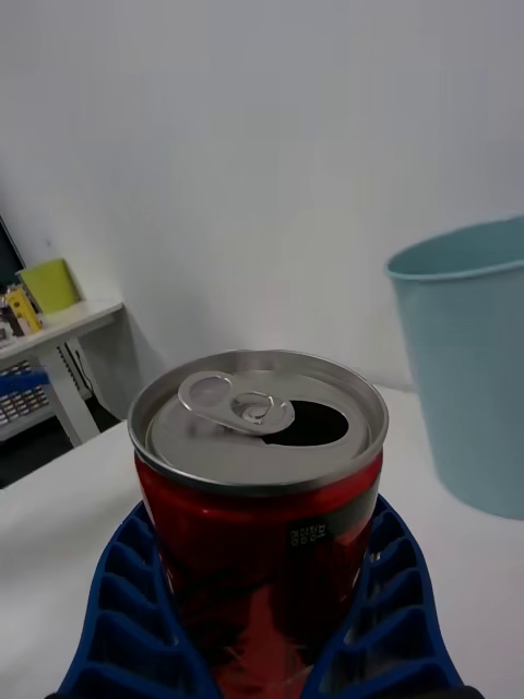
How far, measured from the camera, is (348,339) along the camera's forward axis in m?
0.666

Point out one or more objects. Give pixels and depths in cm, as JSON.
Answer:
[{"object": "green cup", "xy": [49, 286], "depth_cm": 197.2}]

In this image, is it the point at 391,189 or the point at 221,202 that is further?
the point at 221,202

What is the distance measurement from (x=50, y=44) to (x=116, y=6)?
1.359 feet

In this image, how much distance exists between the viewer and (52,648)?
386mm

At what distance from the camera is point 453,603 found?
0.310 meters

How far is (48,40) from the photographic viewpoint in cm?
106.5

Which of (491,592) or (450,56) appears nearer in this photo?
(491,592)

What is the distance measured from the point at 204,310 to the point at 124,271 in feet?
1.575

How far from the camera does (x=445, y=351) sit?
327mm

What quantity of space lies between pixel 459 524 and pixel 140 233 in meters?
1.031

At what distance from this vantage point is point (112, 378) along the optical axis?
2.348 metres

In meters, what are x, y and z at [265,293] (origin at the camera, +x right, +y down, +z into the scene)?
(0.015, -0.109, 0.793)

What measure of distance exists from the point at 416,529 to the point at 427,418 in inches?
3.91

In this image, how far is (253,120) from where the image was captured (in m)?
0.619

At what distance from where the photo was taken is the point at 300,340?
0.772m

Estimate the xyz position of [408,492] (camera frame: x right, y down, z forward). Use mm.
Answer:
(151, 139, 427)

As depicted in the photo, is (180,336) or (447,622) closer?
(447,622)
